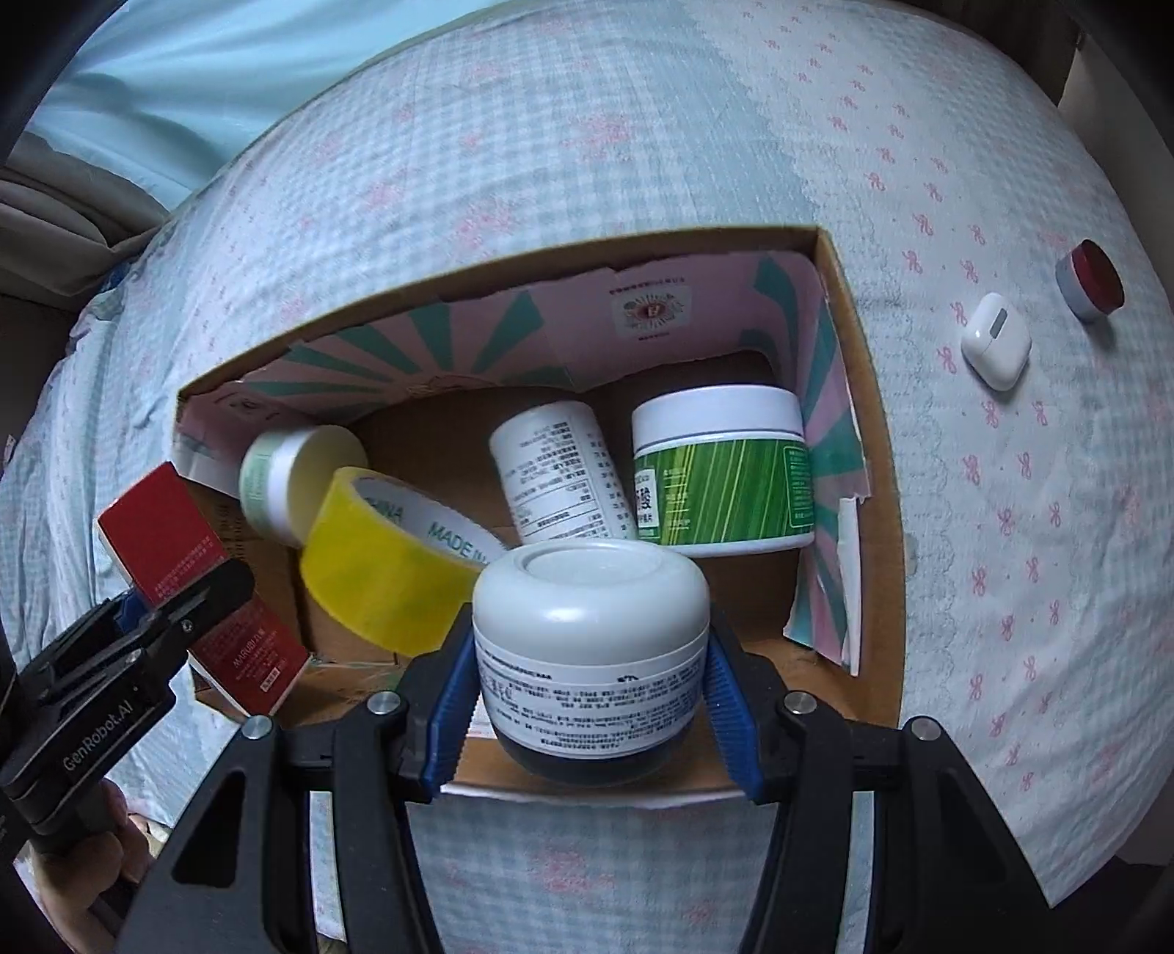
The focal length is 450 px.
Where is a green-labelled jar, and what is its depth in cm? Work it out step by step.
Pixel: (727, 470)
Edges: (716, 385), (728, 554)
Apparent size = √((728 − 716)² + (554 − 385)²) = 169 px
True size ≈ 5.6 cm
Distance from the camera = focal length × true size ÷ apparent size = 450 × 5.6 ÷ 169 = 14.9 cm
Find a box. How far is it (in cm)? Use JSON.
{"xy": [874, 441], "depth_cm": 10.4}
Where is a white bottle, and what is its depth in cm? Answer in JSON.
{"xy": [558, 470], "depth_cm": 17.4}
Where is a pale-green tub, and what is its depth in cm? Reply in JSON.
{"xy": [287, 470], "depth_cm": 17.7}
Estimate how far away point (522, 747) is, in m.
0.08
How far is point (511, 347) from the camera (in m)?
0.17
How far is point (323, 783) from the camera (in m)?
0.06
